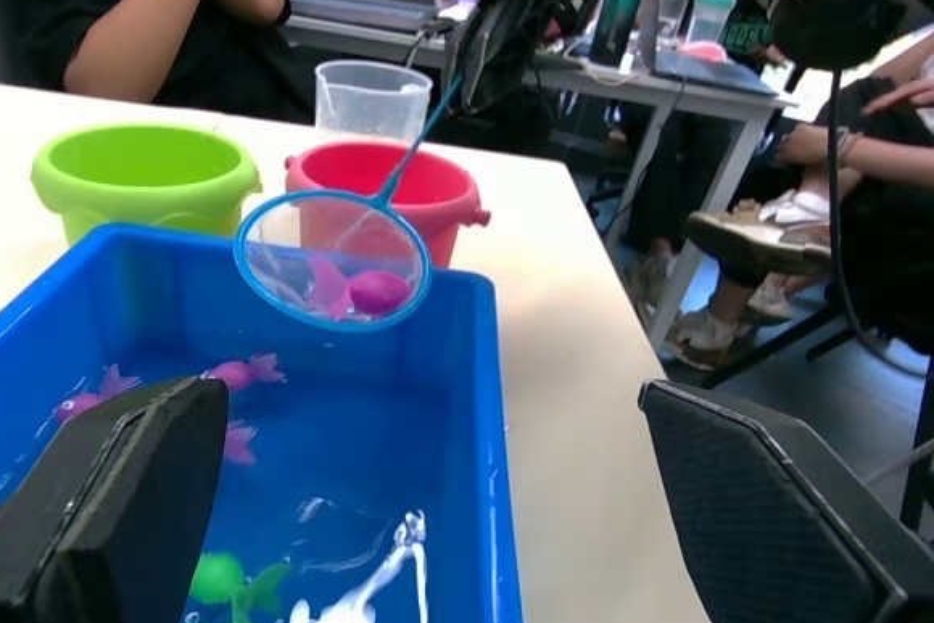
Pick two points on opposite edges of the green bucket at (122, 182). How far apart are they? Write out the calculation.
True size ≈ 11.0 cm
Opposite edges: (35, 187), (258, 176)
Apparent size = √((258 - 35)² + (187 - 176)²) = 223 px
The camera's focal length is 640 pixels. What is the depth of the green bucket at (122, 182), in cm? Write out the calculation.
Depth = focal length × true size / apparent size = 640 × 11.0 / 223 = 31.6 cm
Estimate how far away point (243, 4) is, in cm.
92.7
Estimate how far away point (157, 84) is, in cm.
85.8
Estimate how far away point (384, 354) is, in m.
0.311
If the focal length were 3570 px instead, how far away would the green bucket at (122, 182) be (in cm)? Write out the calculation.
Depth = focal length × true size / apparent size = 3570 × 11.0 / 223 = 176.1 cm
